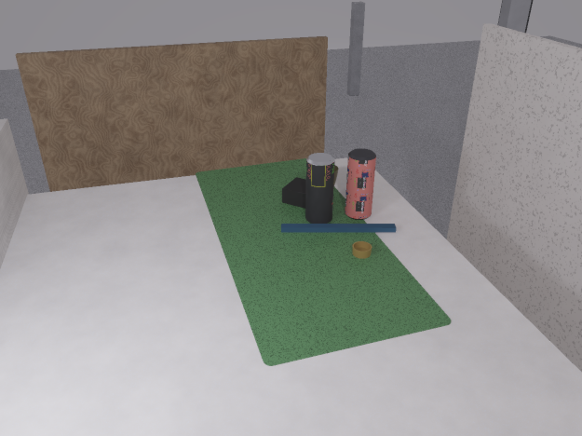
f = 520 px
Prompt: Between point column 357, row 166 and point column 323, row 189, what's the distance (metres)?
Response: 0.077 meters

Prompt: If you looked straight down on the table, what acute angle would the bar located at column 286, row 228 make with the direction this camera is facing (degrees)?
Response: 90°

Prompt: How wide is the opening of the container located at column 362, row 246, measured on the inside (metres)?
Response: 0.030 meters

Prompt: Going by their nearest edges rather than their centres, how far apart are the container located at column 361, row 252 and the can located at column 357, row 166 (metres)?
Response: 0.099 meters

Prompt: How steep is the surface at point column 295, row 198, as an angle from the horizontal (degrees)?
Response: 90°

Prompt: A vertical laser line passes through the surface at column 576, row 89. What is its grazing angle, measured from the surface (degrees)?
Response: 0°

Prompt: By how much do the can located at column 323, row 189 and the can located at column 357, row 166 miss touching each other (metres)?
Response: 0.030 meters

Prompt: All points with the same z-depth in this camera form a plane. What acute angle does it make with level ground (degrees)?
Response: 60°

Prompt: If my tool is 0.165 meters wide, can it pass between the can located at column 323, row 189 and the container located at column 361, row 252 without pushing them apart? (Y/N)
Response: N

